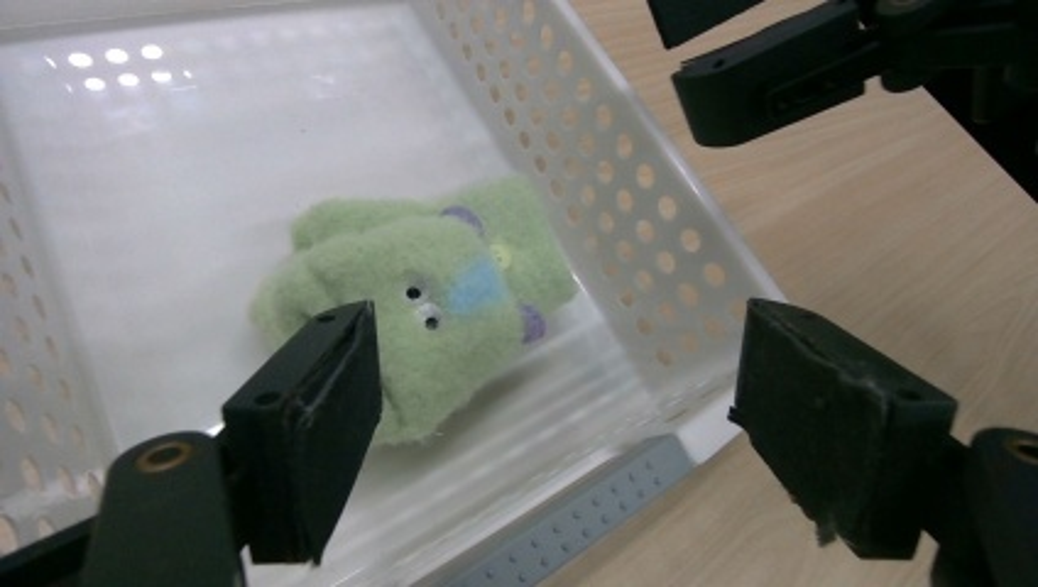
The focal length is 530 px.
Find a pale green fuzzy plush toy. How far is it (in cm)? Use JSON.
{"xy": [456, 262], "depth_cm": 17.4}
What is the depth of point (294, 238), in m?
0.186
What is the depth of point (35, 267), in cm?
17.9
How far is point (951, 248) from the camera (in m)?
0.357
